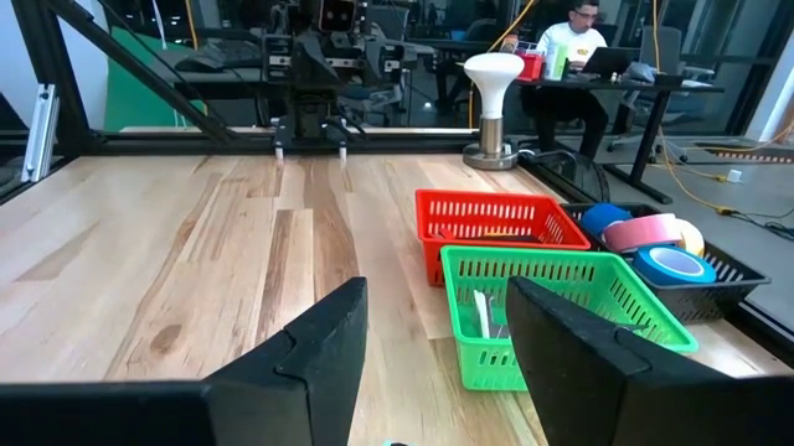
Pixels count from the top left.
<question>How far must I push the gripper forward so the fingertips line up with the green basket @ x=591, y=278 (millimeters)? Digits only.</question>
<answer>212</answer>
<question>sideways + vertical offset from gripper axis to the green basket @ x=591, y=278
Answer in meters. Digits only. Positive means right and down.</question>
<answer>(0.151, 0.110)</answer>
